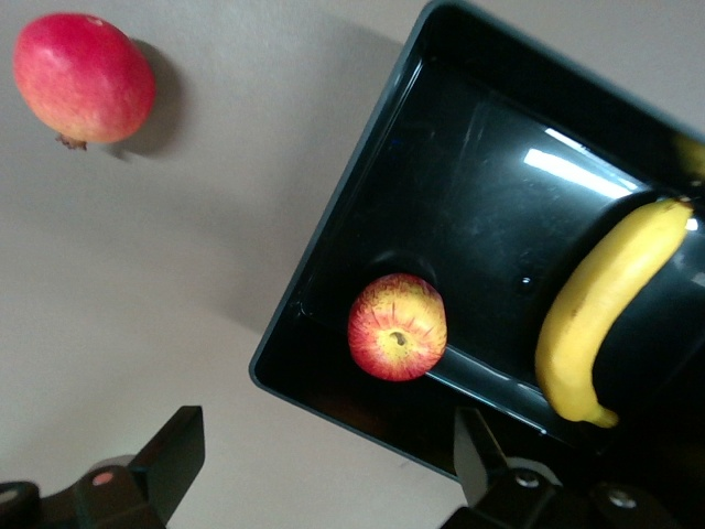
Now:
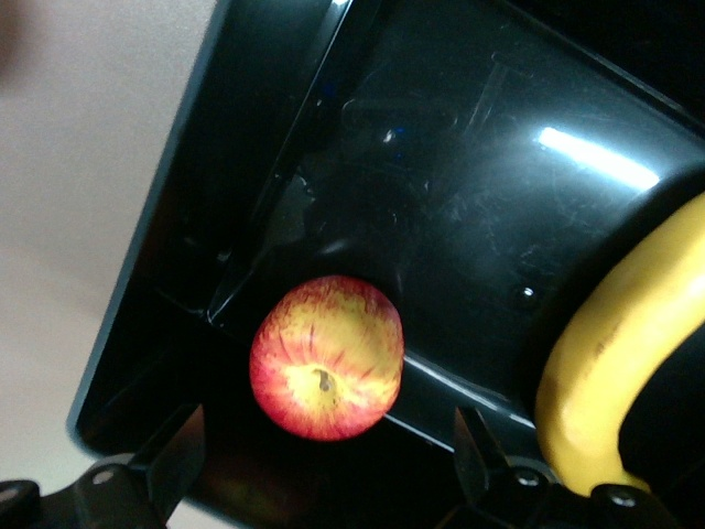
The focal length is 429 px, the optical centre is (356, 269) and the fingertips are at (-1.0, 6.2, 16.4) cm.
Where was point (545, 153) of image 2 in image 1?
[532, 188]
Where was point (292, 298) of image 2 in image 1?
[374, 287]
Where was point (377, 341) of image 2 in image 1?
[433, 311]
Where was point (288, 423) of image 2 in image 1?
[375, 369]
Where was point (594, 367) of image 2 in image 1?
[571, 325]
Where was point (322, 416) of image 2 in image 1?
[398, 362]
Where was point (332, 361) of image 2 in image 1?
[407, 324]
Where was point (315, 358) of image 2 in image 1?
[396, 323]
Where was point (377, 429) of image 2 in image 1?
[424, 382]
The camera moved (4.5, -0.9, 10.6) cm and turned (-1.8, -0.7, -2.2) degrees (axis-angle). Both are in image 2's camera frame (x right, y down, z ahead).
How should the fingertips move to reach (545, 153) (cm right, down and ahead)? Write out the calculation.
In image 1: (532, 188)
Lens distortion: small
With the camera's turn undone = (532, 188) rotated by (1.8, 0.7, 2.2) degrees = (543, 181)
Parallax in y = 181 - 153 = 28 px
Pixels from centre = 181 - 269 = -88 px
Depth = (focal length · move down - pixels from centre · move ahead) / parallax = (429 · (-0.9) - (-88) · 10.6) / 28 = (-386.1 - (-932.8)) / 28 = 546.7 / 28 = 19.5 cm
Right of the camera = (x - centre x) · depth / focal length = (545 - 356) · 19.5 / 429 = 8.6 cm
Down from the camera = (y - centre y) · depth / focal length = (153 - 269) · 19.5 / 429 = -5.3 cm
Offset = (right, down, depth) - fingertips = (8.6, -5.3, 19.5) - (-1.0, 6.2, 16.4) = (9.6, -11.5, 3.1) cm
Between the fingers? no
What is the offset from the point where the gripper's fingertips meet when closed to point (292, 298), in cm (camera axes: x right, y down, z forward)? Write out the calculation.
In image 1: (374, 287)
Lens distortion: small
With the camera's turn undone = (374, 287) rotated by (1.8, 0.7, 2.2) degrees = (379, 274)
Parallax in x = 379 - 292 = 87 px
Pixels from centre = 379 - 356 = 23 px
Depth = (focal length · move right - pixels from centre · move ahead) / parallax = (429 · 4.5 - 23 · 10.6) / 87 = (1930.5 - 243.8) / 87 = 1686.7 / 87 = 19.4 cm
Right of the camera = (x - centre x) · depth / focal length = (292 - 356) · 19.4 / 429 = -2.9 cm
Down from the camera = (y - centre y) · depth / focal length = (298 - 269) · 19.4 / 429 = 1.3 cm
Offset = (right, down, depth) - fingertips = (-2.9, 1.3, 19.4) - (-1.0, 6.2, 16.4) = (-1.9, -4.9, 3.0) cm
Between the fingers? no
